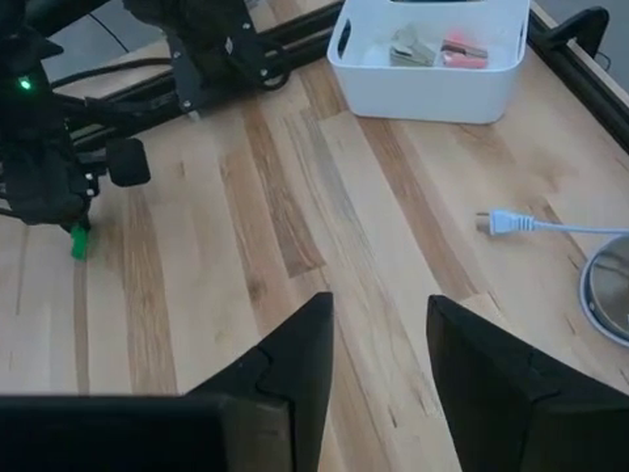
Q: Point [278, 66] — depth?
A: 56.7 centimetres
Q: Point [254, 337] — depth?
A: 41.3 centimetres
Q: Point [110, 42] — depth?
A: 72.0 centimetres
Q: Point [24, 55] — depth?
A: 36.8 centimetres
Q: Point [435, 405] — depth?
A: 34.4 centimetres
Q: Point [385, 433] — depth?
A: 34.4 centimetres
